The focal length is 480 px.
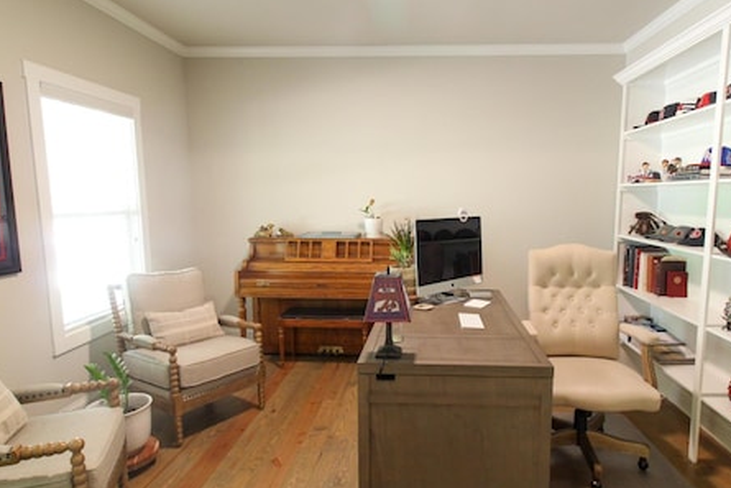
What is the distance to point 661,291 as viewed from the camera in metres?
2.83

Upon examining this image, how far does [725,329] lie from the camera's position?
2.23 metres

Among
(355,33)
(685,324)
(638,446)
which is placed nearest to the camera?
(638,446)

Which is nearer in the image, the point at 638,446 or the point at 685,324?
the point at 638,446

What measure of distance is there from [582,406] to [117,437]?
2.05 metres

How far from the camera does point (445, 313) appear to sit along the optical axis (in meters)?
2.46

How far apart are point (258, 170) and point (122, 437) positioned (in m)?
2.62

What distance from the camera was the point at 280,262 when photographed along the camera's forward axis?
399 cm

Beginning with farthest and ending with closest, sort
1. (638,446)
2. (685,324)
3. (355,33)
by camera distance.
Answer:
(355,33)
(685,324)
(638,446)

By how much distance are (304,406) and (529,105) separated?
297 cm

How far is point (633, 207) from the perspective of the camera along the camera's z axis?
3483mm

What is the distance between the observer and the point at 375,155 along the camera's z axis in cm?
415

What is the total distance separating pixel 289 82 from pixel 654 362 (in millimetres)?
3467

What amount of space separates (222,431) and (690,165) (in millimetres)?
3260

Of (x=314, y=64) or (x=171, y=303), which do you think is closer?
(x=171, y=303)

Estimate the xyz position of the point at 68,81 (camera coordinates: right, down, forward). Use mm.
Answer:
(-1696, -929, 2931)

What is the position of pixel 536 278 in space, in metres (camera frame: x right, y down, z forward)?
(0.99, 0.20, 2.67)

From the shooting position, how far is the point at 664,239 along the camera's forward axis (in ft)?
9.12

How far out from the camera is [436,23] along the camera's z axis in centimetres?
344

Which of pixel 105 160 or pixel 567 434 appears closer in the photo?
pixel 567 434

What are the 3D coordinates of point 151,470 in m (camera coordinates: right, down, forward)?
(-1.09, 1.17, 2.48)

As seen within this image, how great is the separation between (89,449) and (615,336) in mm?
2539

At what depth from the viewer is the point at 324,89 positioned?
13.6 feet
